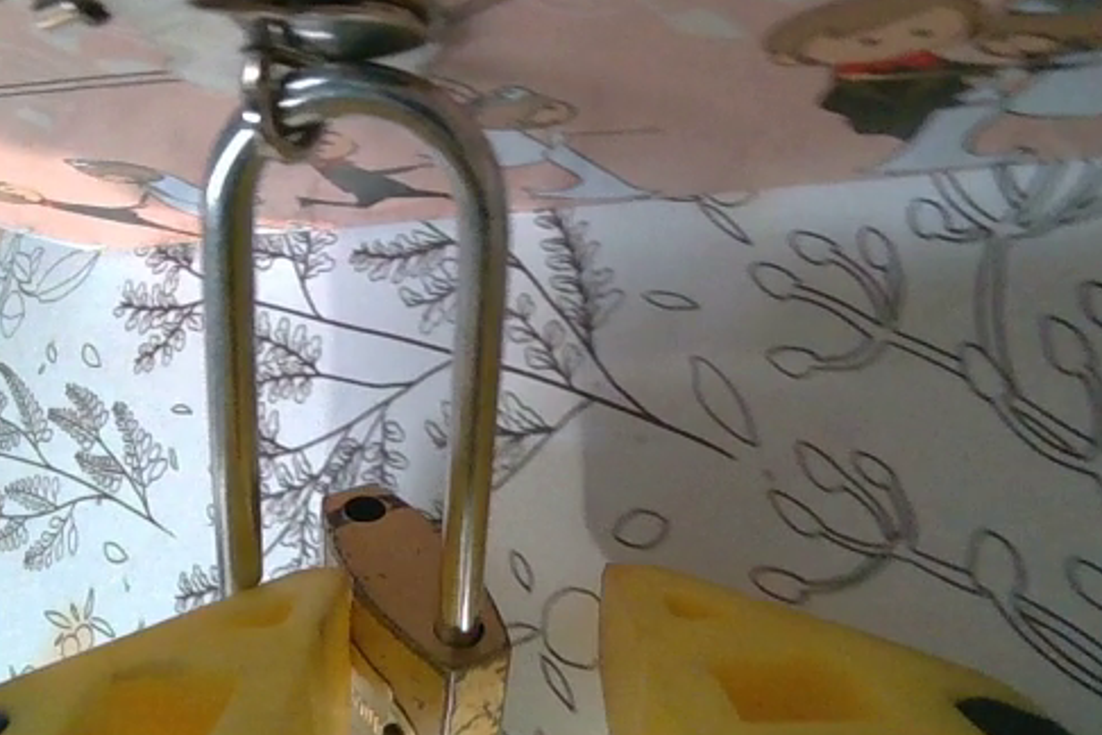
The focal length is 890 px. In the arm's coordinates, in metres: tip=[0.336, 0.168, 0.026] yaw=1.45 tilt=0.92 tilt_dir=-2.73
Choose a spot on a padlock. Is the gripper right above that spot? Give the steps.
Padlock: pixel (416, 695)
Going straight down, the gripper lands at: (478, 611)
Gap right in the picture: about -0.005 m
Gap up in the picture: about -0.008 m
Picture right, in the arm's axes = (cos(yaw), sin(yaw)) = (cos(1.45), sin(1.45)) = (0.121, 0.993)
Picture up, in the arm's axes = (-sin(yaw), cos(yaw)) = (-0.993, 0.121)
Move = gap right * picture right + gap up * picture up = -0.005 * (0.121, 0.993) + (-0.008) * (-0.993, 0.121) = (0.007, -0.006) m
Target = tip + move = (0.336, 0.168) + (0.007, -0.006) = (0.343, 0.162) m
Length of the move = sqrt(0.007^2 + (-0.006)^2) = 0.009 m
Lined up (within 0.02 m)? 0.009 < 0.02, so yes
